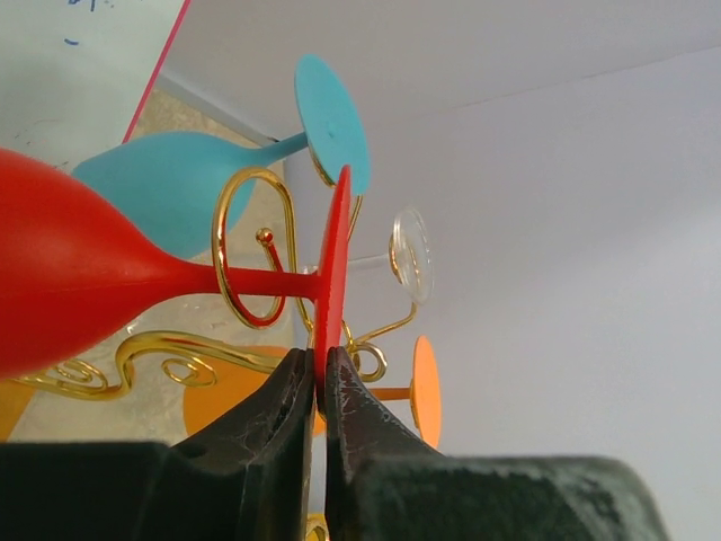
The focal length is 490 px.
<question>depth from camera for pixel (584, 107)
Give it in metres. Just the number.</question>
<answer>0.763</answer>
<question>Less than 0.08 m from the camera: is that where pixel (6, 340) is?</question>
<answer>nope</answer>
<question>What's the depth of pixel (127, 400) in this frame (metres)? Just the number.</question>
<answer>0.504</answer>
<question>camera to pixel (239, 396) distance pls
Give it in metres. Just the number.</question>
<answer>0.328</answer>
<question>Would pixel (518, 334) be farther from the viewpoint than pixel (70, 196)?</question>
<answer>yep</answer>
<question>What's the as-the-crow-flies distance from pixel (584, 107) to pixel (610, 355) (metres)? Just the number.</question>
<answer>0.384</answer>
<question>pixel (610, 355) further than 0.41 m from cam</question>
<answer>yep</answer>
